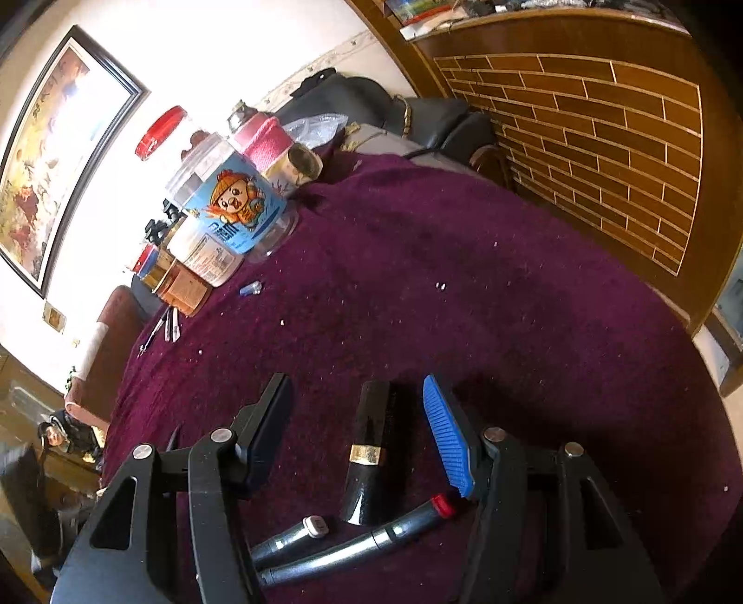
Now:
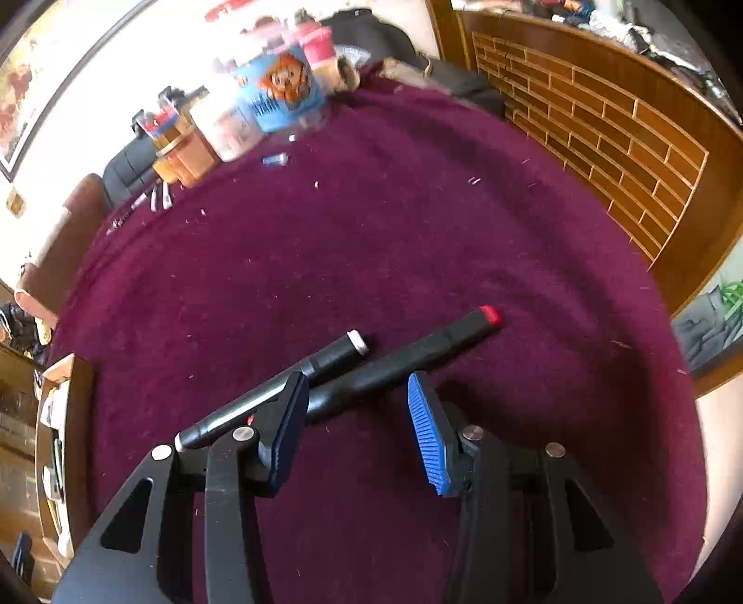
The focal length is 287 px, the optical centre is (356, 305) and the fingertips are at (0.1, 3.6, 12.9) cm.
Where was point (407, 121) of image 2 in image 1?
[358, 216]
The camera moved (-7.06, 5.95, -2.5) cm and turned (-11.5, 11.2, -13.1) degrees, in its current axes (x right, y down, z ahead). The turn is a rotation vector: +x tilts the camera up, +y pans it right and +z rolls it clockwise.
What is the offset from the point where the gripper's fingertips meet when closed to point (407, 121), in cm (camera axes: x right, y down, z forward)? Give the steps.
In image 1: (358, 216)
Lens distortion: too large to triangulate
Estimated depth ≈ 24.9 cm
Right of the camera ≈ 5.3 cm
Down from the camera ≈ -19.0 cm
Offset = (right, down, depth) - fingertips = (5.3, -19.0, 24.9) - (0.1, 3.6, 12.9) = (5.2, -22.6, 12.0) cm
Is that point where the fingertips would close? no
